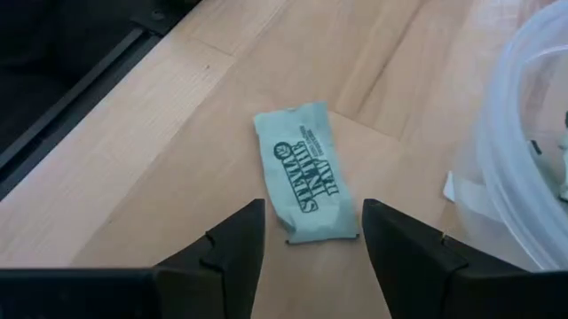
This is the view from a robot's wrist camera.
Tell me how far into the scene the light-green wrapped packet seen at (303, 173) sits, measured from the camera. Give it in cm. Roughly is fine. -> 12 cm.
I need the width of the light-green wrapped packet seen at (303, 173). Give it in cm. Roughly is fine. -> 3 cm.
